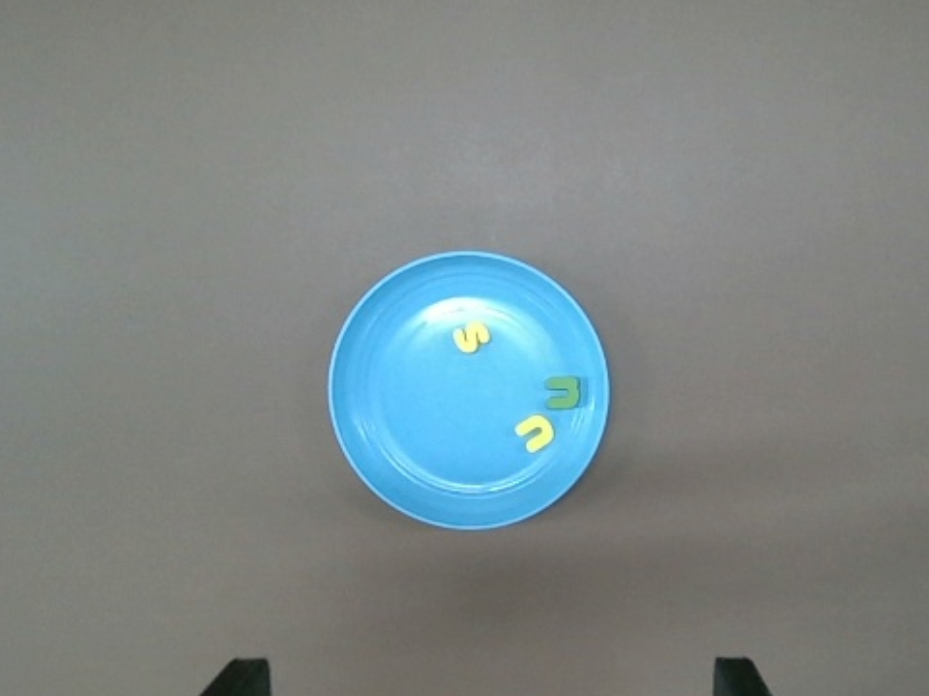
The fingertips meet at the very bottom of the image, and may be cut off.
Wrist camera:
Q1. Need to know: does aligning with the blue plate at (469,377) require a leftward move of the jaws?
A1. Yes

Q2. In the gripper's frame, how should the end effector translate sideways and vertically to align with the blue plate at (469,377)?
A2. Left: 4.3 centimeters; up: 3.8 centimeters

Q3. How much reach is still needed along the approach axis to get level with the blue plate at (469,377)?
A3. 38.5 centimeters

